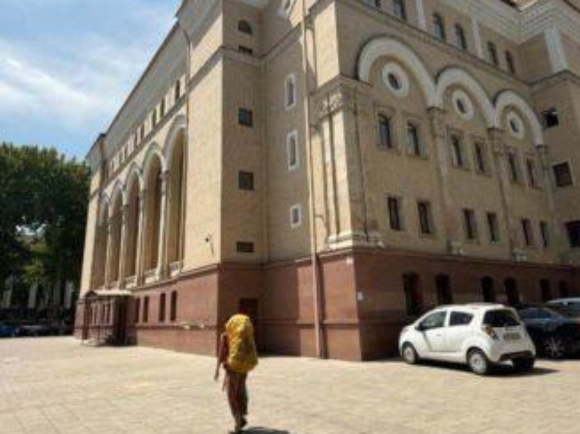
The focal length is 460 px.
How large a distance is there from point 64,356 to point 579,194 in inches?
1087

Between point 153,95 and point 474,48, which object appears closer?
point 474,48

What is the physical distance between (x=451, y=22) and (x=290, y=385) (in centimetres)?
2191

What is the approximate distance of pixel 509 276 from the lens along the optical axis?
21.2 metres

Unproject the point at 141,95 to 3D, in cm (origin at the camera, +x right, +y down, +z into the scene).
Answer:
(-1148, -948, 3487)

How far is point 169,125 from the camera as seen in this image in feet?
92.7

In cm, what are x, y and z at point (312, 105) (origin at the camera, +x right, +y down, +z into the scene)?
(91, -474, 1928)

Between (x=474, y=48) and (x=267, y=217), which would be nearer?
(x=267, y=217)

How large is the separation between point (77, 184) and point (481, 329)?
52.0m

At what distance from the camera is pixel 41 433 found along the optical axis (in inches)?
305

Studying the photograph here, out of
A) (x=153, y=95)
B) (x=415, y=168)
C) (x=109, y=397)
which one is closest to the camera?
(x=109, y=397)

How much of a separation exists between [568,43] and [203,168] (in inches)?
927

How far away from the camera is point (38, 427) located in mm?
8123

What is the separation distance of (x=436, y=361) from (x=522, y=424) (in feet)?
24.1

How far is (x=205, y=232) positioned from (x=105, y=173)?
2647 centimetres

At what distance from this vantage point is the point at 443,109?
22.0 metres

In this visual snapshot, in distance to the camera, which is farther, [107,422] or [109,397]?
[109,397]

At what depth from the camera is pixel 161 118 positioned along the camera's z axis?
30675mm

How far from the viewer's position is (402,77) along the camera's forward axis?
20.8 metres

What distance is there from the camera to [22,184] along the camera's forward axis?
50785mm

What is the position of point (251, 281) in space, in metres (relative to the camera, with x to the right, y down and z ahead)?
(-1.67, 2.70, 20.02)

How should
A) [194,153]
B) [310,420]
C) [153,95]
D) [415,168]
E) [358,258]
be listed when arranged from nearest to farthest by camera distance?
1. [310,420]
2. [358,258]
3. [415,168]
4. [194,153]
5. [153,95]

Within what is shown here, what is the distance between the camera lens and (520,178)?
24.7 meters
